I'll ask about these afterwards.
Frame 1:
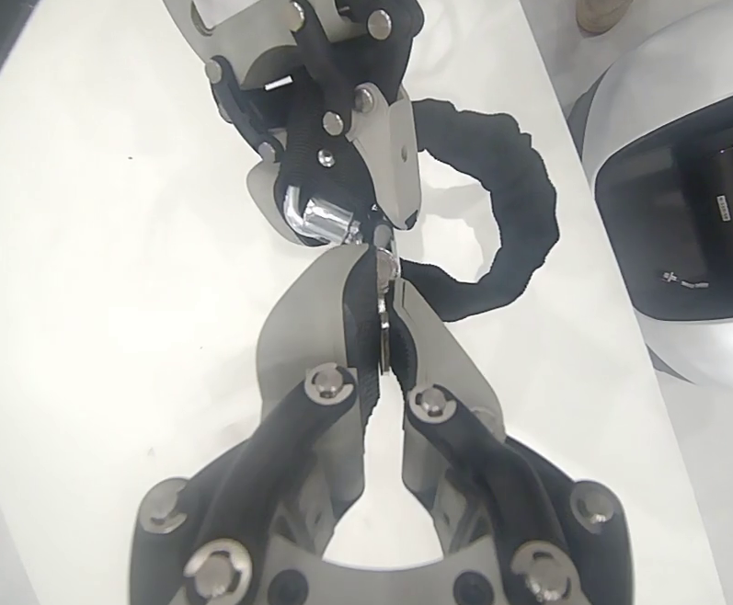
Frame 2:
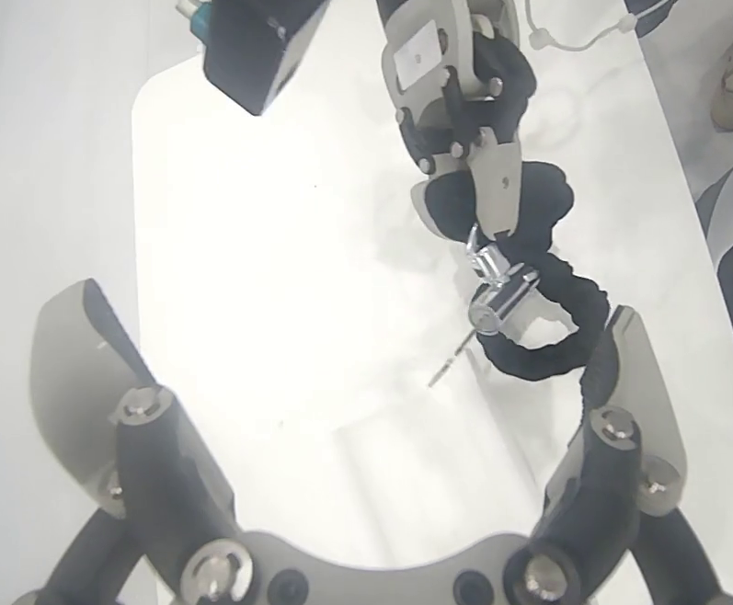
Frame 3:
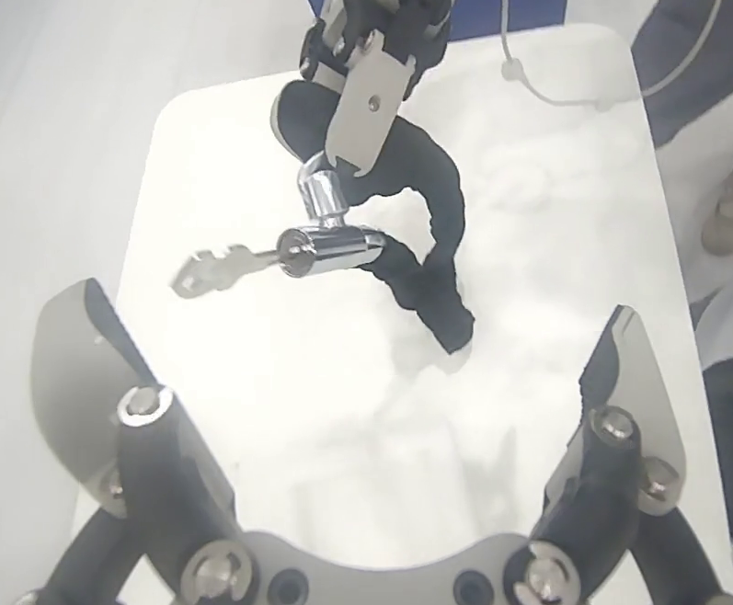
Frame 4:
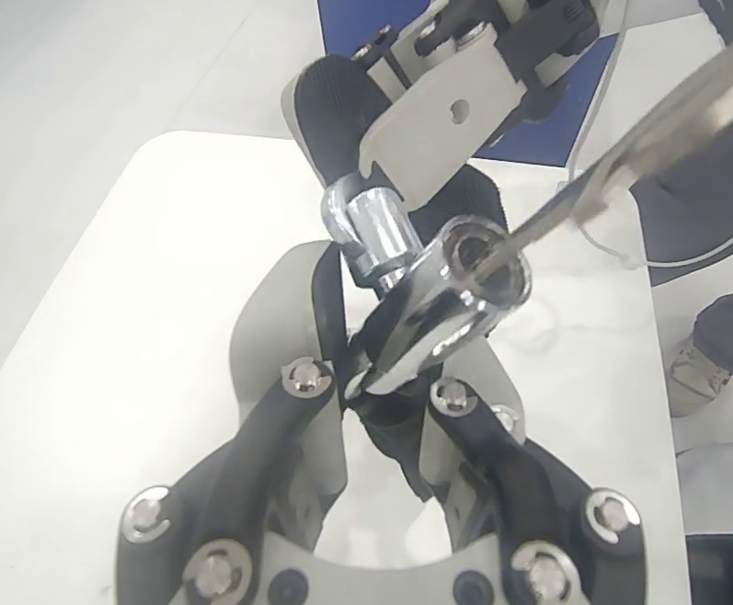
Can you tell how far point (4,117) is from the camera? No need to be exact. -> Roughly 1678mm from the viewpoint.
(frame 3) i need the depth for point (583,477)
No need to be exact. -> Depth: 73mm.
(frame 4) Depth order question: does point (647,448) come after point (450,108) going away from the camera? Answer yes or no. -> yes
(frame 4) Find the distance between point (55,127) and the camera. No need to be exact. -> 1610mm or so.
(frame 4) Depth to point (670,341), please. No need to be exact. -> Looks like 1062mm.
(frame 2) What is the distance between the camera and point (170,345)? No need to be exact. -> Approximately 529mm.
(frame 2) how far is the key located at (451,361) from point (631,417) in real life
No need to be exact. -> Just about 322mm.
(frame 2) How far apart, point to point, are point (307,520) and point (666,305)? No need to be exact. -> Roughly 386mm in a straight line.
